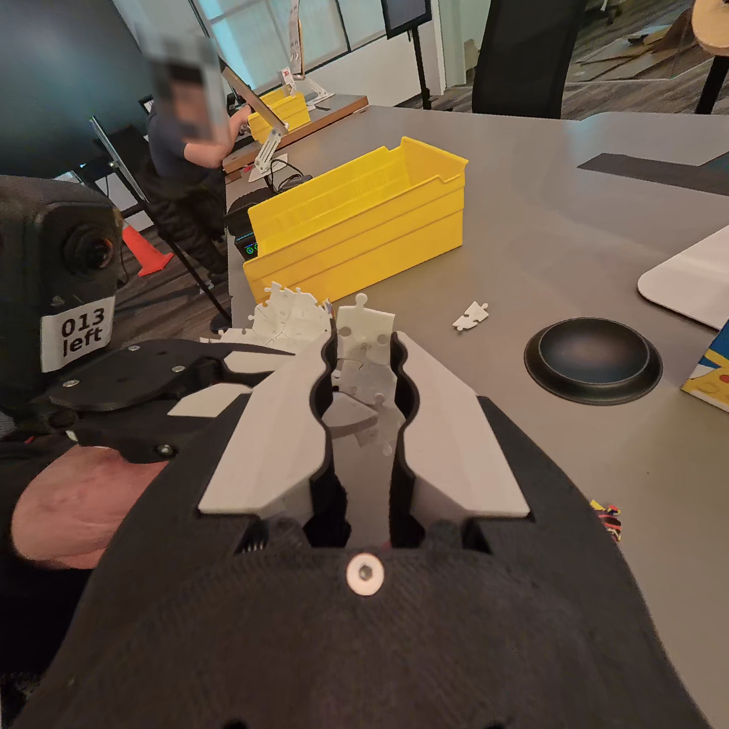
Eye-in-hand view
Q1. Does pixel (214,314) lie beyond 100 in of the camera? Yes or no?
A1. no

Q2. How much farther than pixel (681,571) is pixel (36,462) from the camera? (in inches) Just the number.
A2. 1.2

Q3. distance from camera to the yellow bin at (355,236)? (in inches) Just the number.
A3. 14.4

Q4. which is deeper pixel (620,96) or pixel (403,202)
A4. pixel (620,96)

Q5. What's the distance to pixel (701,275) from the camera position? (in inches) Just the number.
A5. 10.5

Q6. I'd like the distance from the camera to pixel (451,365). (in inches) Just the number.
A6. 11.6

